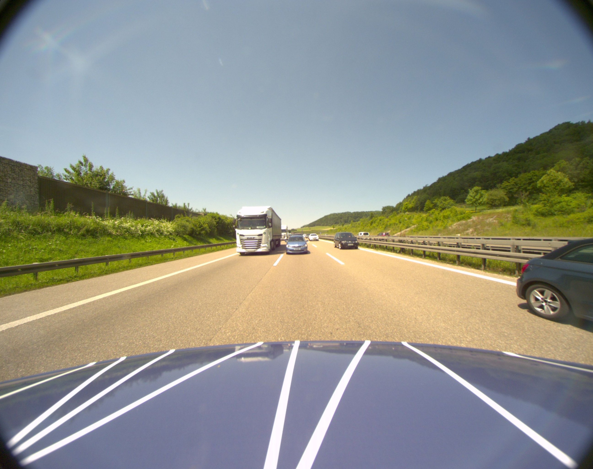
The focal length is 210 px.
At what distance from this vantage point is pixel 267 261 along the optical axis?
13.0 meters

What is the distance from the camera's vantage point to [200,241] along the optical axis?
26141 mm

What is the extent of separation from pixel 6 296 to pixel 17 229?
23.8 ft

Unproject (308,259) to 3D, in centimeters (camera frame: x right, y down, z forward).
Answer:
(69, 146, 1357)

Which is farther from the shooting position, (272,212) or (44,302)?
(272,212)

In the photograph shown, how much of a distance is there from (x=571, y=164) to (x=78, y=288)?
11047 cm

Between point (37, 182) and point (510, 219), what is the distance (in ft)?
180

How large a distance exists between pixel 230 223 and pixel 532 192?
109 meters

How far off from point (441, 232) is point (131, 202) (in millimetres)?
52659

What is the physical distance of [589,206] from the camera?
25842 mm

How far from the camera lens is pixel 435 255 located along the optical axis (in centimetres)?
1192

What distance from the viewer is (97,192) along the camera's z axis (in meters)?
17.0

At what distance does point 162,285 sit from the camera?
729 cm

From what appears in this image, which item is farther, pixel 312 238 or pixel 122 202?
pixel 312 238

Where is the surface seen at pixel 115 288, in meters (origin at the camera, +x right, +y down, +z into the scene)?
(-6.16, 1.74, 7.04)

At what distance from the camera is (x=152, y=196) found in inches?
1178

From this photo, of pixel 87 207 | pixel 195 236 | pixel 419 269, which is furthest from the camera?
pixel 195 236

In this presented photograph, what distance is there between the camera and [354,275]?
822cm

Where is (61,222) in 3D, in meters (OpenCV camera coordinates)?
(-14.06, -0.88, 12.42)

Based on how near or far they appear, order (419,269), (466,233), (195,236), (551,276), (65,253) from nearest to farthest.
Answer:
(551,276)
(419,269)
(65,253)
(195,236)
(466,233)

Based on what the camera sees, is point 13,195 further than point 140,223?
No

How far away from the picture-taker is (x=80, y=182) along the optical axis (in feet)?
60.2

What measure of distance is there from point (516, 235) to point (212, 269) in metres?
37.9
